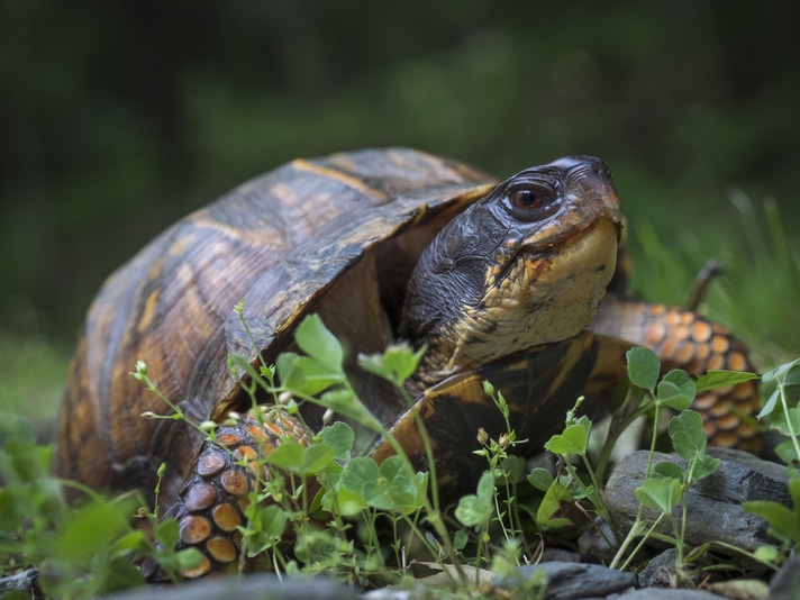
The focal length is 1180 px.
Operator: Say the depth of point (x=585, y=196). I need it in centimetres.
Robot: Roughly 25.0 cm
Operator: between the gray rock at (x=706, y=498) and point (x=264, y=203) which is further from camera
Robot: Point (x=264, y=203)
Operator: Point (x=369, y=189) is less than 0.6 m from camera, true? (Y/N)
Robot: Y
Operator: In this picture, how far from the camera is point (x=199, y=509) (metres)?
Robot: Roughly 0.248 m
